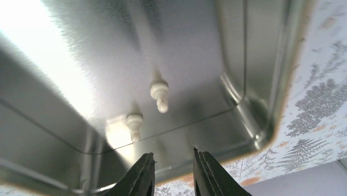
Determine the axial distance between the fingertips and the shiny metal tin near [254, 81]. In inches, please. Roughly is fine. Approximately 4 inches.
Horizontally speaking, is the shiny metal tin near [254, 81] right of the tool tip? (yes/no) Yes.
